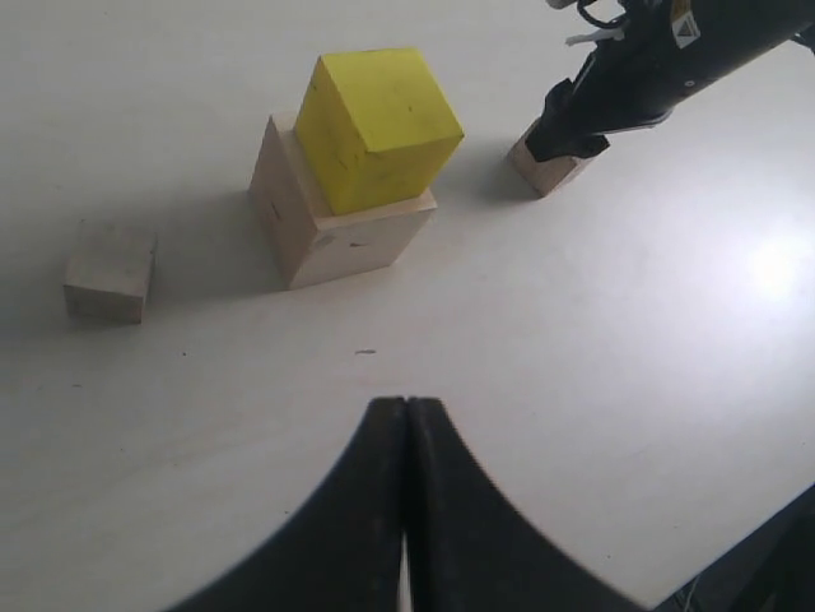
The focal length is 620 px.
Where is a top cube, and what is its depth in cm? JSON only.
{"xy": [377, 130], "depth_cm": 30.0}
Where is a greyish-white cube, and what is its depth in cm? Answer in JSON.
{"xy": [108, 273], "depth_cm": 32.7}
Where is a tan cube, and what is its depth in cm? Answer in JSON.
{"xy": [321, 247], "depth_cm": 36.1}
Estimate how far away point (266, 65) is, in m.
0.479
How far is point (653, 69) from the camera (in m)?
0.388
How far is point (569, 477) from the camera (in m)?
0.420
